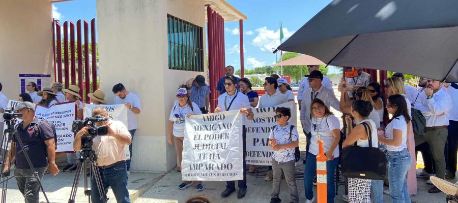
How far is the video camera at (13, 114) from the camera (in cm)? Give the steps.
Endpoints: (3, 116), (21, 113)
Real size ≈ 22.4 cm
Size in pixels = √((21 - 3)² + (116 - 113)²) = 18 px
Focal length ≈ 330 px
Depth = focal length × real size / size in pixels = 330 × 22.4 / 18 = 410.7 cm
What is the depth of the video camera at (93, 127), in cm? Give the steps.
Endpoints: (72, 128), (106, 127)
Real size ≈ 37.7 cm
Size in pixels = √((106 - 72)² + (128 - 127)²) = 34 px
Depth = focal length × real size / size in pixels = 330 × 37.7 / 34 = 365.9 cm
